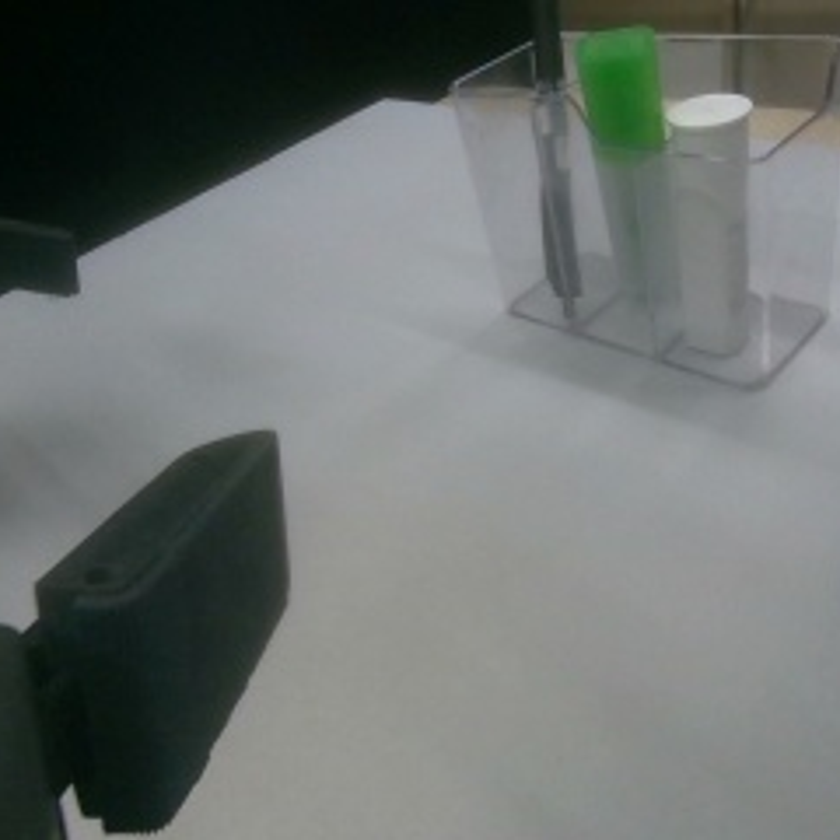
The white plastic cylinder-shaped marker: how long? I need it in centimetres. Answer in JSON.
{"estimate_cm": 8.4}
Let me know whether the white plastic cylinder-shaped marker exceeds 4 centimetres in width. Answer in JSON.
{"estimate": false}
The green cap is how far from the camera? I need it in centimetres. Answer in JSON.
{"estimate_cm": 22.6}
